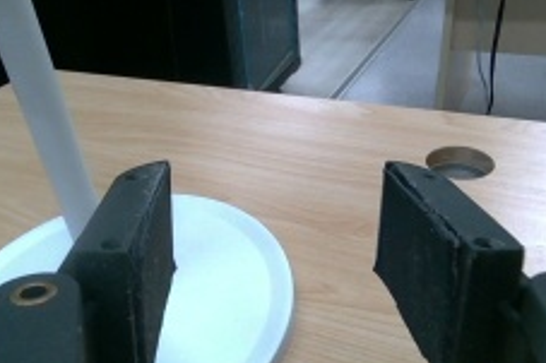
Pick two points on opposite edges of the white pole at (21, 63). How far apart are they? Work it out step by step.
Actual span ≈ 1.9 cm
Edge pixels: (5, 69), (48, 54)
Span in the image = √((48 - 5)² + (69 - 54)²) = 46 px
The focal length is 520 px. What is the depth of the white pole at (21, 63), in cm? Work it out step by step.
Depth = focal length × actual span / span in the image = 520 × 1.9 / 46 = 21.5 cm
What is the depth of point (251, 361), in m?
0.26
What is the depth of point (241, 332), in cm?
27.5
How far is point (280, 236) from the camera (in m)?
0.35
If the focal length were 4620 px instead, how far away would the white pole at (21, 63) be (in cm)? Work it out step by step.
Depth = focal length × actual span / span in the image = 4620 × 1.9 / 46 = 190.8 cm
